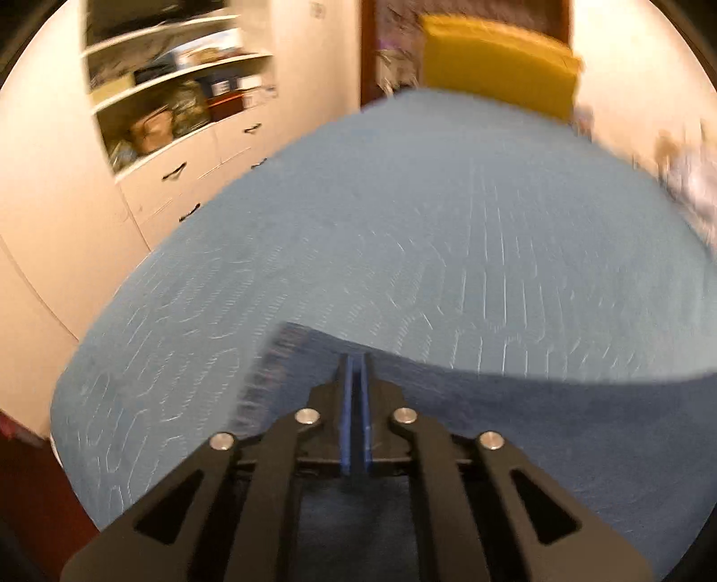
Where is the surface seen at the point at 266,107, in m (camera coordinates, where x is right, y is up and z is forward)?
(-0.487, 1.007, 1.164)

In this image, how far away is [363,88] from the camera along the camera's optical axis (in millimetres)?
1794

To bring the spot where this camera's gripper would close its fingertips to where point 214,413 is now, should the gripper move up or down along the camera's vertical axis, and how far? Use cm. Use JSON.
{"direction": "down", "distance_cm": 3.6}

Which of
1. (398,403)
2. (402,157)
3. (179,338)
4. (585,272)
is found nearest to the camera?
(398,403)

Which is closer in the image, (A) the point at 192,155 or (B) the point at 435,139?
(B) the point at 435,139

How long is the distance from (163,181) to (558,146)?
4.641ft

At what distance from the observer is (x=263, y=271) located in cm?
22.6

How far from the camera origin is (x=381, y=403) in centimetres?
8.7

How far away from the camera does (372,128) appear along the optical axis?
1.656 ft

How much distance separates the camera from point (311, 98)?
4.690 ft

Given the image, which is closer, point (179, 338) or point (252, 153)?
point (179, 338)

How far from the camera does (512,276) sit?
9.08 inches

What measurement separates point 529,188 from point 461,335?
33.4 centimetres

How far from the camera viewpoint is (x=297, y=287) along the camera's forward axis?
215 mm

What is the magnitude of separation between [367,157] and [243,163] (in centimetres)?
110.3

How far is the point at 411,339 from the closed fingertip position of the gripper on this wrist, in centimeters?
6.7

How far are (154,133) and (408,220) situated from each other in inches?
43.22

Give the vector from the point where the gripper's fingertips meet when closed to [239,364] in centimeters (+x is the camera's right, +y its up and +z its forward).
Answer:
(-7.7, -0.9, 3.4)

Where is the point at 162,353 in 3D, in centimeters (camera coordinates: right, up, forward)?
(-14.3, -4.1, 16.3)

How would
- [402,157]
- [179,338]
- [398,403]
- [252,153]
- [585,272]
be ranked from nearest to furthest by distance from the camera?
[398,403]
[179,338]
[585,272]
[402,157]
[252,153]

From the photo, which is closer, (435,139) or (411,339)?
(411,339)

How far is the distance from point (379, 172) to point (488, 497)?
15.03 inches

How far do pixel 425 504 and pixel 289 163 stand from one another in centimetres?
43.5

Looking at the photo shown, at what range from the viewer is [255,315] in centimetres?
19.3

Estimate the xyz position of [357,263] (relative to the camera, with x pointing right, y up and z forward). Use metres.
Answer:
(-0.001, 0.028, 0.235)

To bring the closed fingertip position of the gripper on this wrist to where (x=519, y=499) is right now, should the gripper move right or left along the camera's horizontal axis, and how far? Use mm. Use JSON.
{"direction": "right", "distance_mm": 37}

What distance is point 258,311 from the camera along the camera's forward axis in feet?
0.643
